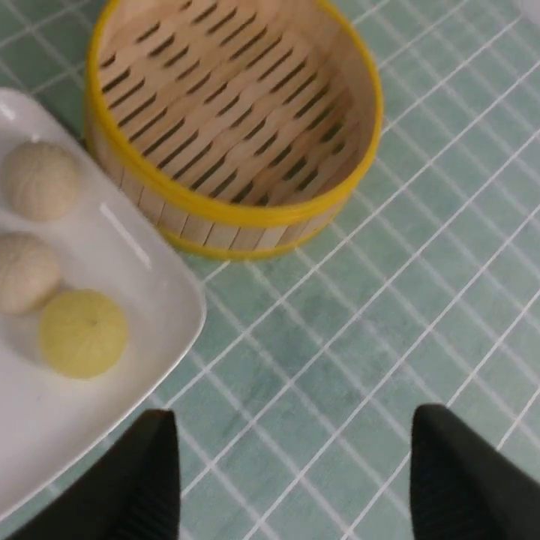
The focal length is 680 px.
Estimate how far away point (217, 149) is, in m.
0.522
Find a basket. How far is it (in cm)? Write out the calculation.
Pixel: (233, 92)
Opposite edges: (86, 129), (379, 129)
Size in pixels = 379 - 86 = 293 px
Physical size: about 22.0 cm
Distance from the camera = focal length * physical size / size in pixels = 680 * 22.0 / 293 = 51.1 cm
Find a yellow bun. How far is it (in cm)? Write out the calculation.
Pixel: (83, 327)
Opposite edges: (39, 336), (128, 331)
Size in pixels = sqrt((128 - 39)^2 + (336 - 331)^2) = 89 px
Physical size: about 5.4 cm
Distance from the camera = focal length * physical size / size in pixels = 680 * 5.4 / 89 = 41.3 cm
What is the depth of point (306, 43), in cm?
58.4
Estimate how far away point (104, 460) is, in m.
0.097
